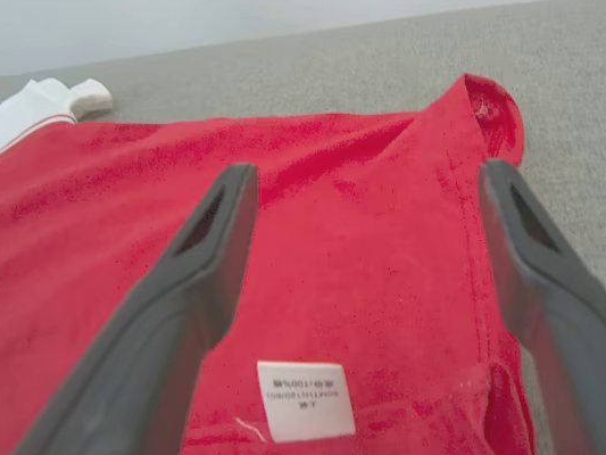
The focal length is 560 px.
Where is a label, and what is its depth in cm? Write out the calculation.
Location: (301, 386)
Endpoints: (264, 402), (347, 393)
Apparent size = sqrt((347 - 264)**2 + (402 - 393)**2) = 83 px
Actual size ~ 2.5 cm
Distance = focal length * actual size / apparent size = 560 * 2.5 / 83 = 16.9 cm
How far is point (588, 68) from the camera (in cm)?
32.8
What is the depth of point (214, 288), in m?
0.08
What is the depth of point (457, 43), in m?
0.39
